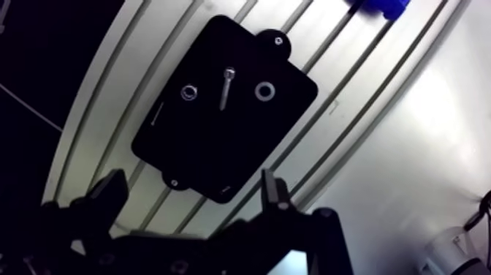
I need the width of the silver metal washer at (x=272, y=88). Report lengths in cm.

2.3 cm

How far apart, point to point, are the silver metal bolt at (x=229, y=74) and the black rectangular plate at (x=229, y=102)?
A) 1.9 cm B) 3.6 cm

B

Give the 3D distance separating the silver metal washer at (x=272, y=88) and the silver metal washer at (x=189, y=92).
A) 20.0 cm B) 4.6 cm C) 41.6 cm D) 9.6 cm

D

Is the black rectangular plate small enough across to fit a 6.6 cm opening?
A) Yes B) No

B

